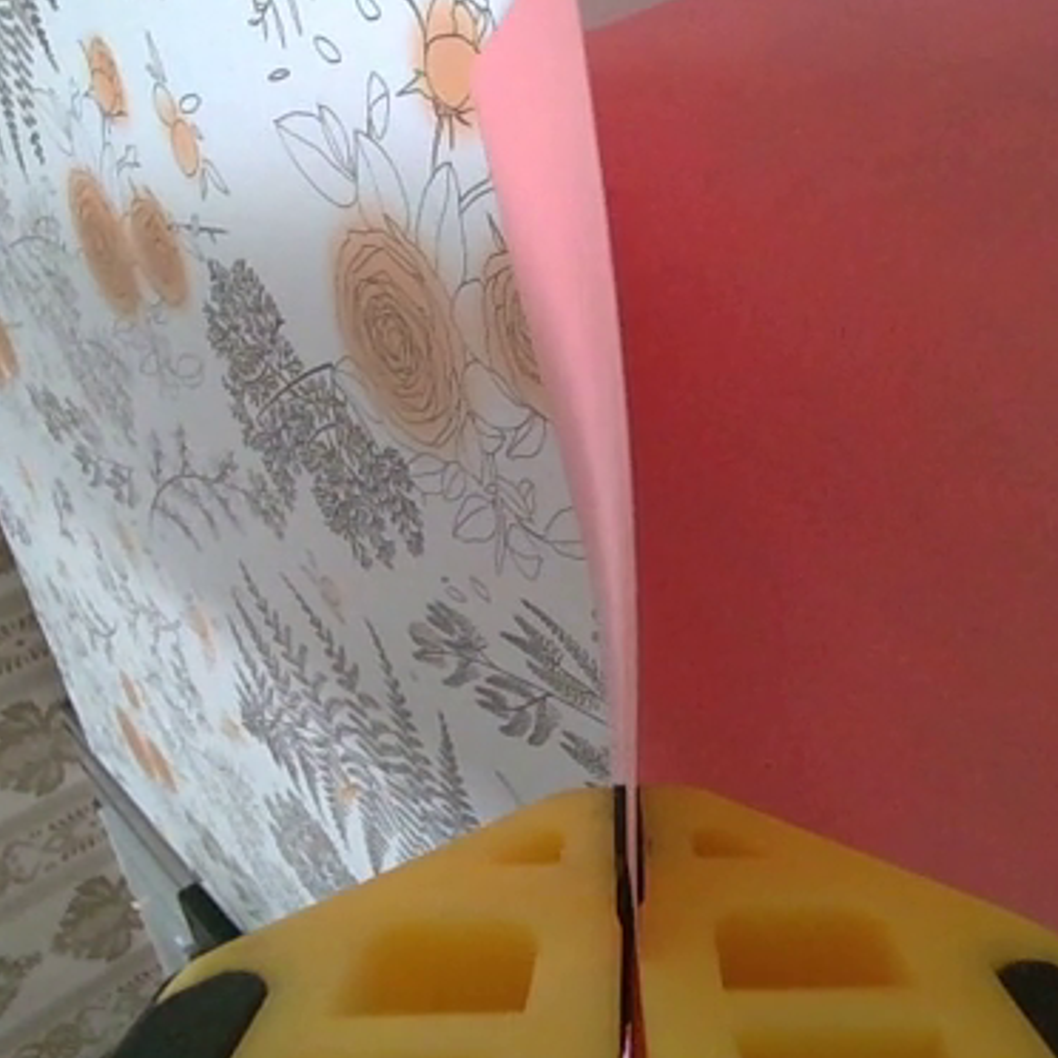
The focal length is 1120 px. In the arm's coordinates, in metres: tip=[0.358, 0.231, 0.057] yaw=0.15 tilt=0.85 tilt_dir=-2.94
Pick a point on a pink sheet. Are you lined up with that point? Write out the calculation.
Pink sheet: pixel (994, 604)
Going straight down, the gripper lands at: (936, 617)
Error right in the image ≈ 0.006 m
Error up in the image ≈ 0.005 m
Image right, in the arm's axes = (cos(yaw), sin(yaw)) = (cos(0.15), sin(0.15)) = (0.989, 0.149)
Image up, in the arm's axes = (-sin(yaw), cos(yaw)) = (-0.149, 0.989)
Move = error right × image right + error up × image up = 0.006 × (0.989, 0.149) + 0.005 × (-0.149, 0.989) = (0.005, 0.006) m
Target = tip + move = (0.358, 0.231) + (0.005, 0.006) = (0.363, 0.237) m
Distance to move = √(0.005² + 0.006²) = 0.008 m
Lined up (within 0.02 m)? 0.008 < 0.02, so yes
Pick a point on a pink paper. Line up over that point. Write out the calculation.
Pink paper: pixel (533, 63)
Going straight down, the gripper lands at: (936, 617)
Error right in the image ≈ -0.055 m
Error up in the image ≈ 0.053 m
Image right, in the arm's axes = (cos(yaw), sin(yaw)) = (cos(0.15), sin(0.15)) = (0.989, 0.149)
Image up, in the arm's axes = (-sin(yaw), cos(yaw)) = (-0.149, 0.989)
Move = error right × image right + error up × image up = -0.055 × (0.989, 0.149) + 0.053 × (-0.149, 0.989) = (-0.062, 0.044) m
Target = tip + move = (0.358, 0.231) + (-0.062, 0.044) = (0.296, 0.275) m
Distance to move = √((-0.062)² + 0.044²) = 0.076 m
Lined up already (within 0.02 m)? 0.076 ≥ 0.02, so no
